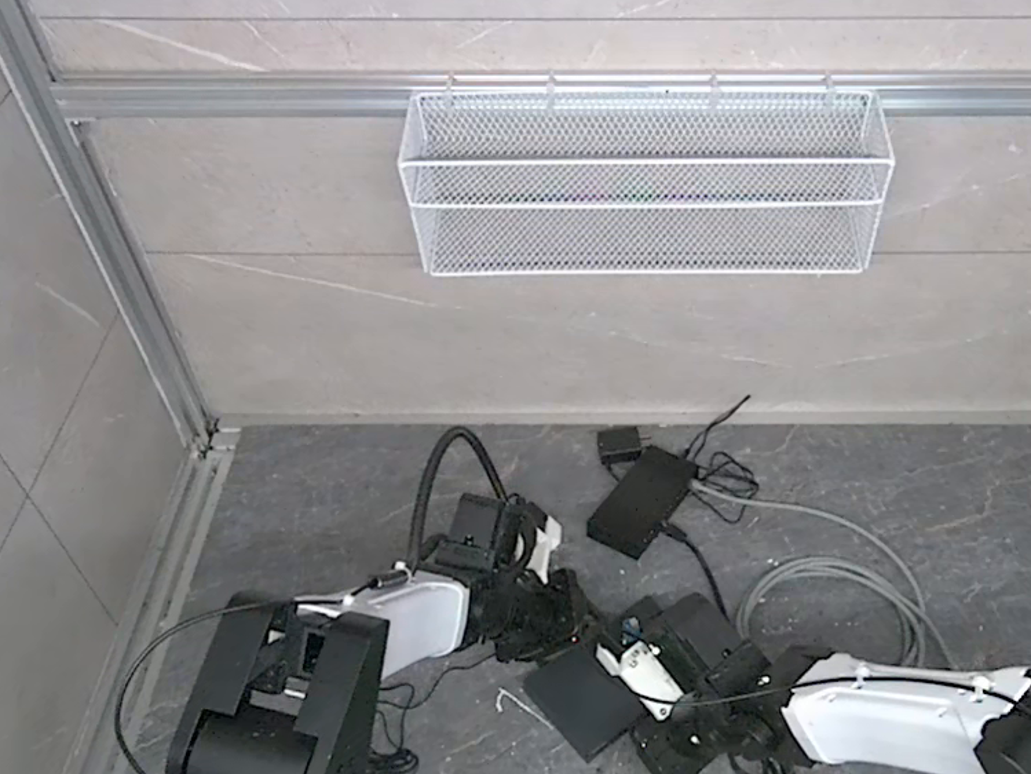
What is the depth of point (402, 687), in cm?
99.6
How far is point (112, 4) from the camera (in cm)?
89.1
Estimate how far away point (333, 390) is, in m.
1.236
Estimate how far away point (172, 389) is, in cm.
121.0
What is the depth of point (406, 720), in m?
0.975
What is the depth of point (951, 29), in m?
0.908
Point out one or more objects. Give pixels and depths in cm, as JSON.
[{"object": "black power adapter with cable", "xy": [618, 445], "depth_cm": 120.0}, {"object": "long black ethernet cable", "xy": [666, 525], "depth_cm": 112.4}, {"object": "white wire mesh basket", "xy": [482, 200], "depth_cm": 95.9}]
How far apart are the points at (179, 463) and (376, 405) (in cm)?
25.7
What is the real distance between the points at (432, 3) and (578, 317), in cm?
37.3
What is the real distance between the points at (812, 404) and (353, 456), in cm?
57.0
